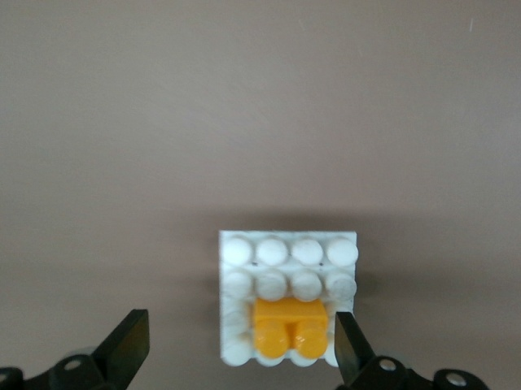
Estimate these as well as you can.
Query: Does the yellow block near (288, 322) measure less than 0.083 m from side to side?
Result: yes
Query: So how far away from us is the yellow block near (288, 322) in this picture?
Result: Approximately 0.263 m.
